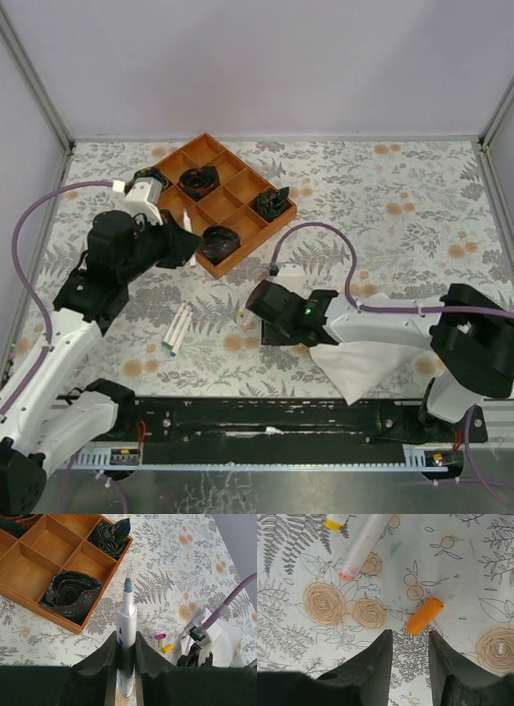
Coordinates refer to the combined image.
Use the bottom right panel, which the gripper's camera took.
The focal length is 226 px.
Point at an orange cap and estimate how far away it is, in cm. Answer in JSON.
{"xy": [424, 615], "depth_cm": 16.3}
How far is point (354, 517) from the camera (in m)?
0.155
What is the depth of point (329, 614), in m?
0.190
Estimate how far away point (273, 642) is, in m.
0.219
